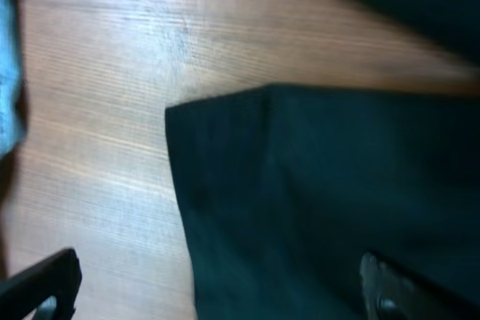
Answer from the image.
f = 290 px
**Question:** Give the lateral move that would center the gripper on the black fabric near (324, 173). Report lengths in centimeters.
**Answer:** right 5.3

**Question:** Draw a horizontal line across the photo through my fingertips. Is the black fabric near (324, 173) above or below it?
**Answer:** above

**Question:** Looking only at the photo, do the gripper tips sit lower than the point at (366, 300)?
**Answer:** no

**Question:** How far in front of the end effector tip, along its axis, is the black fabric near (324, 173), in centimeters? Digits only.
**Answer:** 5.8

